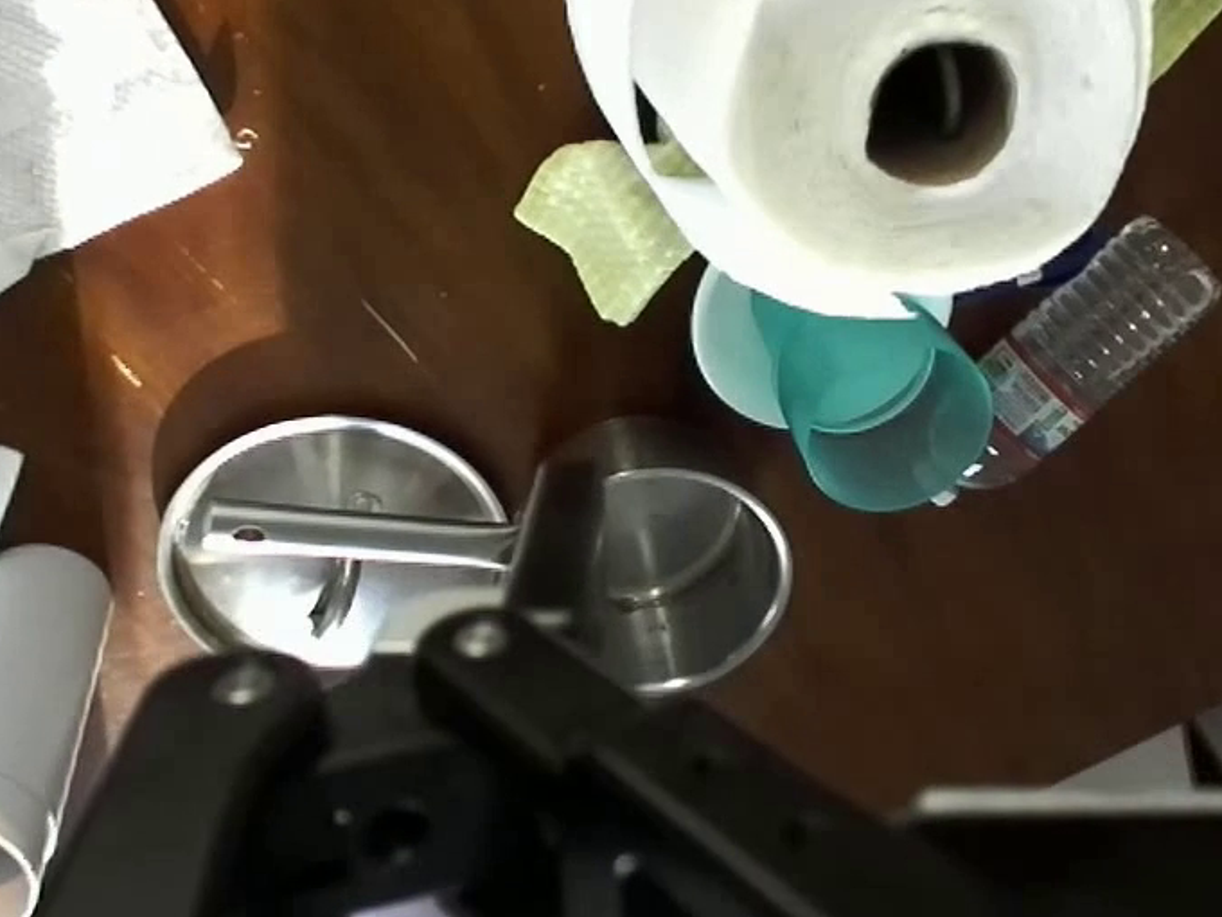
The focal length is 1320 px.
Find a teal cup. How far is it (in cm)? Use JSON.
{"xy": [885, 427], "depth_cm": 61.7}
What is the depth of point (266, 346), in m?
0.67
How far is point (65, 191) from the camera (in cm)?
61.0
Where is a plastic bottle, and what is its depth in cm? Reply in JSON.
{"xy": [1084, 347], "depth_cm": 71.3}
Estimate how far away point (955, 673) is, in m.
0.88
